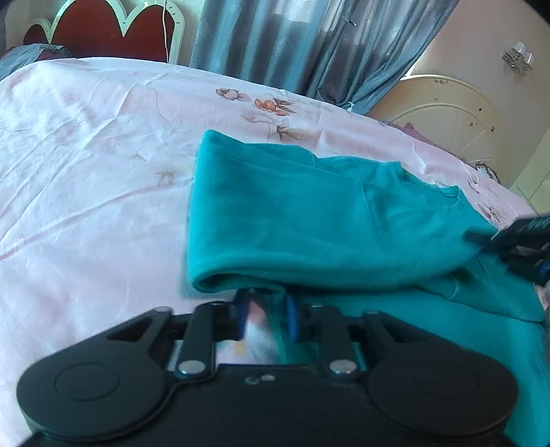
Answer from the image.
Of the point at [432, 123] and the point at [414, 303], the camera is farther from the point at [432, 123].
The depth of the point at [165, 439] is 0.036 m.
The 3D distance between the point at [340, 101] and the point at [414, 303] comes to 1.577 m.
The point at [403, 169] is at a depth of 0.360 m.
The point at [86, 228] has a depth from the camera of 0.145 m.
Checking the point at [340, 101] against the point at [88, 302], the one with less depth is the point at [88, 302].
